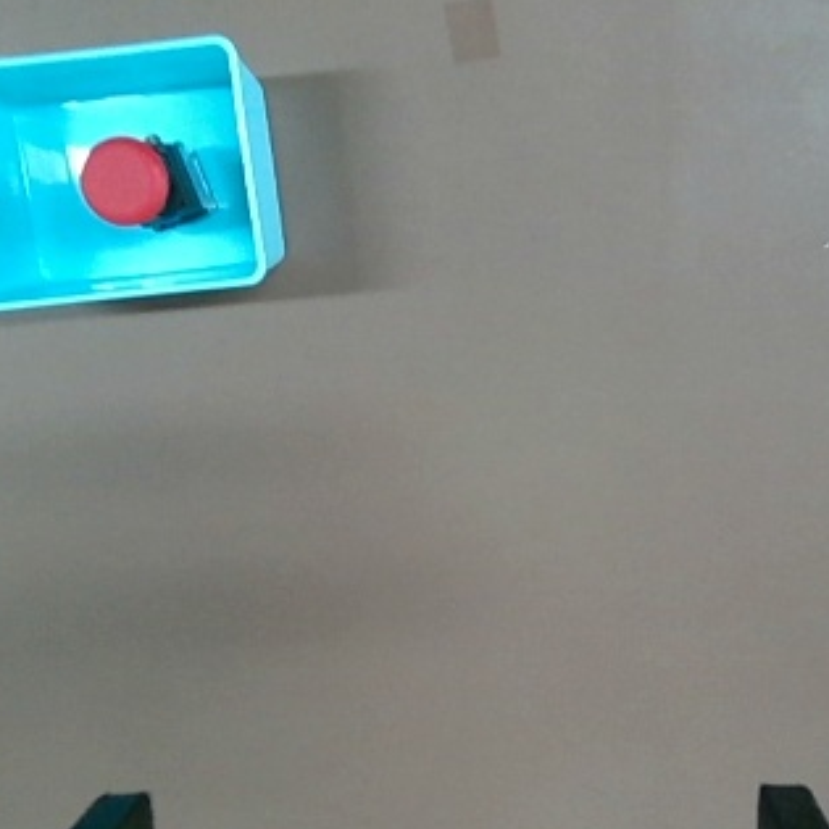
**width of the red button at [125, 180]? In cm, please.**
4.0 cm.

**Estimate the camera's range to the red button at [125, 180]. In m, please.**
0.444 m.

